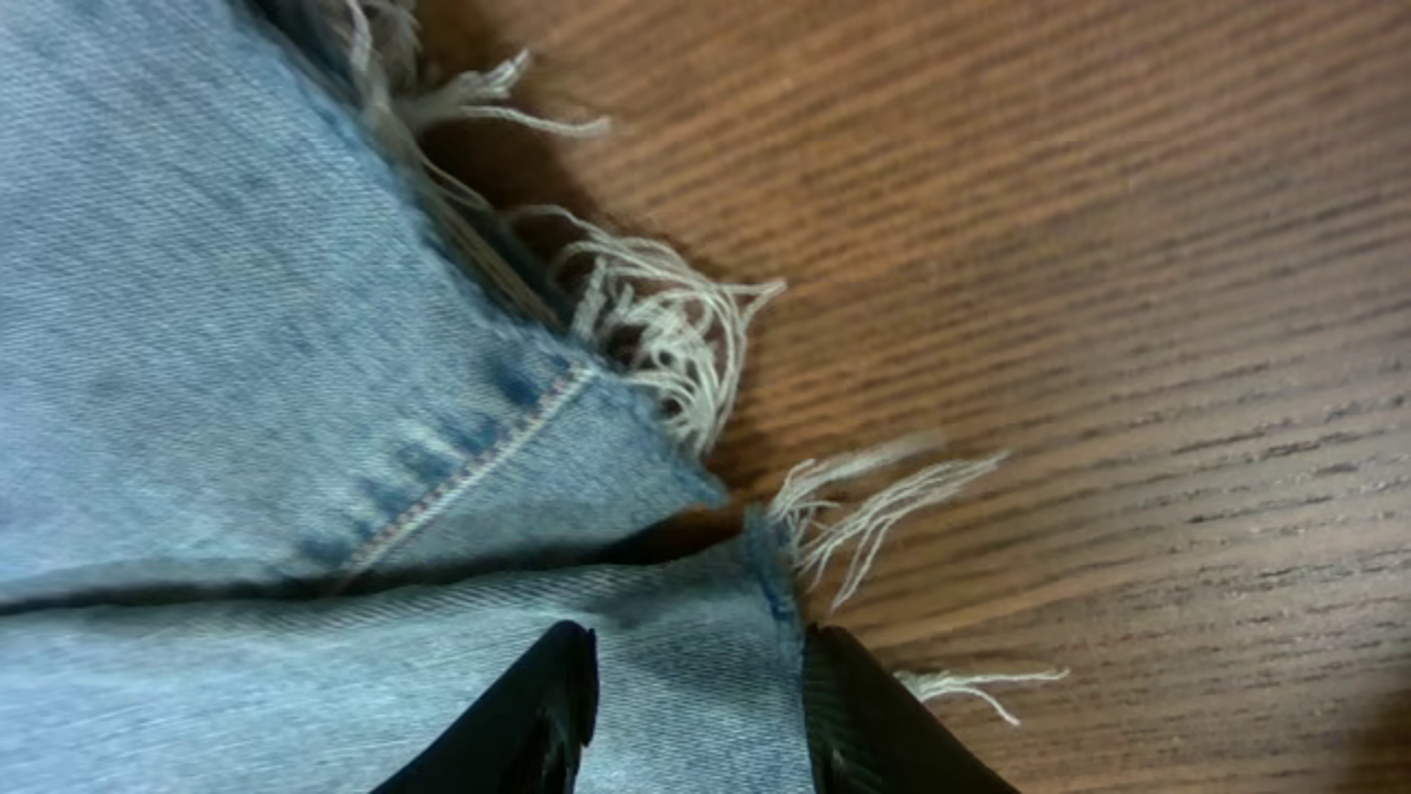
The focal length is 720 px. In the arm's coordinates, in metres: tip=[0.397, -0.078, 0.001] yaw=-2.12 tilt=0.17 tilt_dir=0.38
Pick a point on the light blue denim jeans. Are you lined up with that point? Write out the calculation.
Light blue denim jeans: pixel (296, 426)
Where the gripper would land: (701, 639)
Gap right in the picture ≈ -0.052 m
Gap up in the picture ≈ 0.030 m
Picture right, in the arm's axes = (cos(yaw), sin(yaw)) = (cos(-2.12), sin(-2.12)) = (-0.522, -0.853)
Picture up, in the arm's axes = (-sin(yaw), cos(yaw)) = (0.853, -0.522)
Move = gap right × picture right + gap up × picture up = -0.052 × (-0.522, -0.853) + 0.030 × (0.853, -0.522) = (0.053, 0.029) m
Target = tip + move = (0.397, -0.078) + (0.053, 0.029) = (0.450, -0.049) m
Length of the move = √(0.053² + 0.029²) = 0.060 m
Lined up (within 0.02 m)? 0.060 ≥ 0.02, so no
